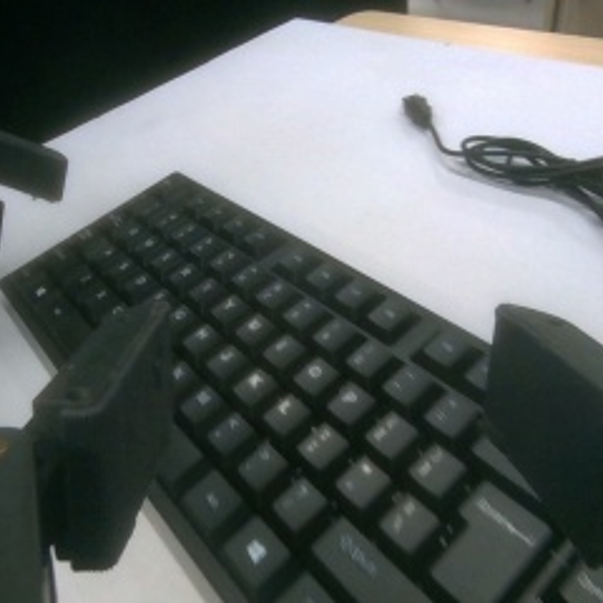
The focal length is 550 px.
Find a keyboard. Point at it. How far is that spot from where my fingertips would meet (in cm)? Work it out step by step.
Where the fingertips would meet: at (323, 333), depth ~ 11.2 cm
Keyboard: at (337, 493), depth ~ 17.4 cm
Forward = object depth - fingertip depth = 17.4 - 11.2 = 6.2 cm
Right of the fingertips ~ 0.9 cm
Down from the fingertips ~ 5.5 cm
Distance = sqrt(forward**2 + right**2 + down**2) = sqrt(6.2**2 + 0.9**2 + 5.5**2) = 8.3 cm
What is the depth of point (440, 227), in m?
0.29
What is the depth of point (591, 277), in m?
0.24
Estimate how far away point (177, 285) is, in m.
0.27
